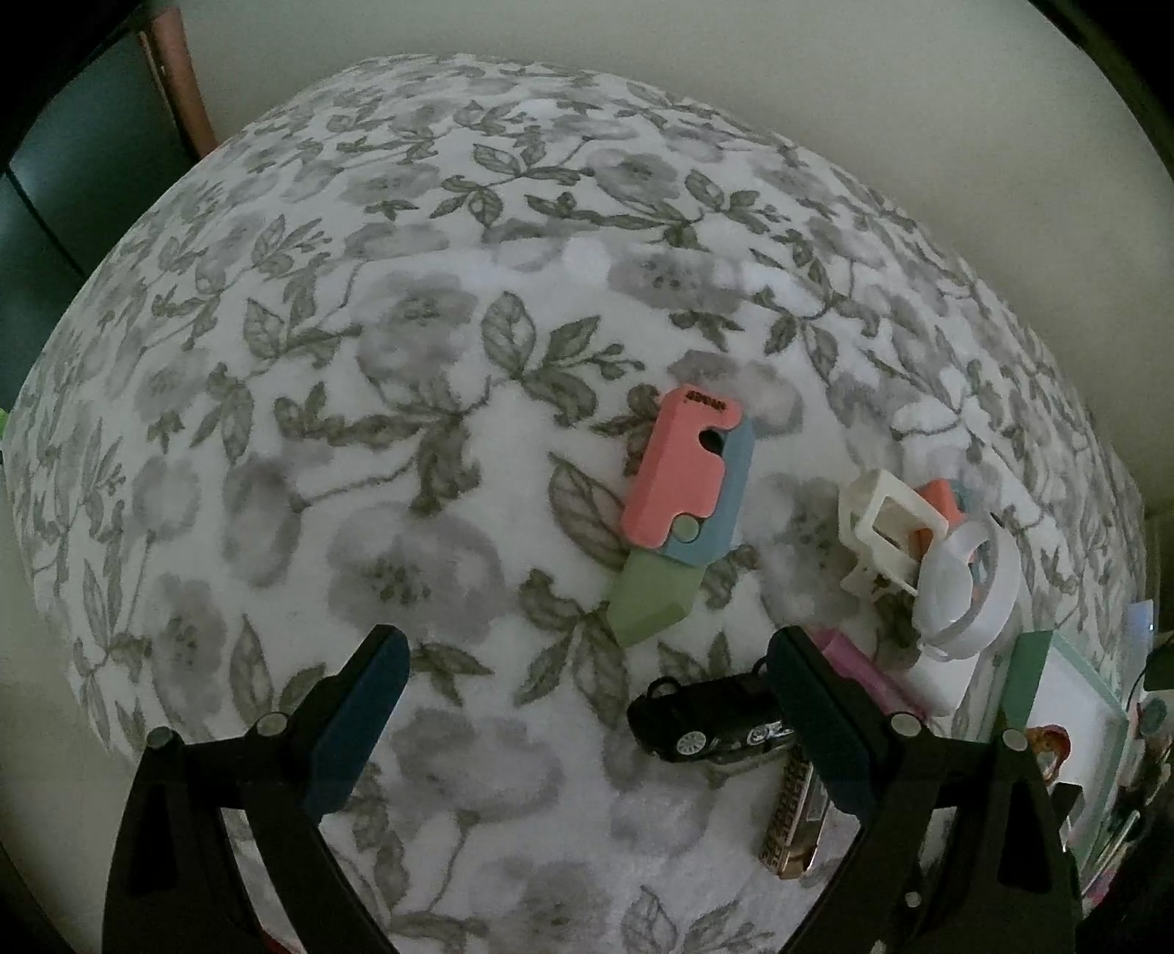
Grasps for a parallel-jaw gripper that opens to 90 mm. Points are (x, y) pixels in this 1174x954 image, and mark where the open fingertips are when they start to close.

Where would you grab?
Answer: [[599, 491], [749, 548]]

